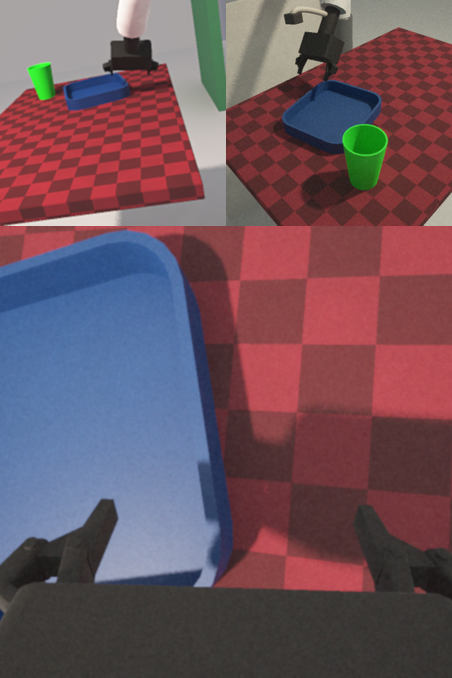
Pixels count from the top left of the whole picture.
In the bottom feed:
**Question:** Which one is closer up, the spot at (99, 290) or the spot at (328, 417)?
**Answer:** spot at (328, 417)

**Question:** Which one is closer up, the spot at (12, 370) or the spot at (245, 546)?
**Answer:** spot at (245, 546)

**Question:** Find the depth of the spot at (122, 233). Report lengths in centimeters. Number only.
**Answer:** 19.2

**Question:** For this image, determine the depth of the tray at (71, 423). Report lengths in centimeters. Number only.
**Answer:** 22.0

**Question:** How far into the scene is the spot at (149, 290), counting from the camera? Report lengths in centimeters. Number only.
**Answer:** 21.8

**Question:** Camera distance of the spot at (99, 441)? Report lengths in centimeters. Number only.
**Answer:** 21.4

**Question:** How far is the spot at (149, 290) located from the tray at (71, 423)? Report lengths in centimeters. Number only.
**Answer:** 9.8

